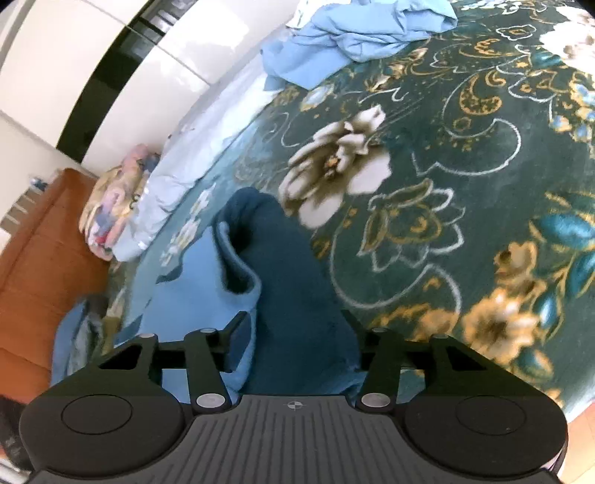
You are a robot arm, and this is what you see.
[request] the depth at the surface at <64, 255>?
1: 50.5 cm 2: 103.4 cm
[reply] 2
[request] What's the depth of the surface at <189, 166> in this frame?
1: 149.3 cm 2: 62.3 cm 3: 231.1 cm 4: 96.4 cm
[reply] 2
[request] From this vantage point, how far off is the surface at <315, 284>?
1: 69.0 cm 2: 37.1 cm 3: 20.0 cm
[reply] 3
[request] Quick sanity check: the surface at <280, 303> more than 39 cm out from the camera?
1: Yes 2: No
[reply] 2
[request] Pick the nearer of the surface at <106, 147> and the surface at <240, 110>.
1: the surface at <106, 147> 2: the surface at <240, 110>
[reply] 2
[request] How far apart are the surface at <315, 284> and the surface at <106, 147> in real space, point to point?
1: 459.5 cm 2: 213.3 cm 3: 99.1 cm
[reply] 2
[request] Does the surface at <380, 60> fall at a range of less than 10 cm from the camera?
1: No 2: Yes
[reply] 1
[request] how far away is the surface at <189, 166> from the surface at <280, 303>
1: 241.8 cm 2: 115.1 cm 3: 54.8 cm
[reply] 3
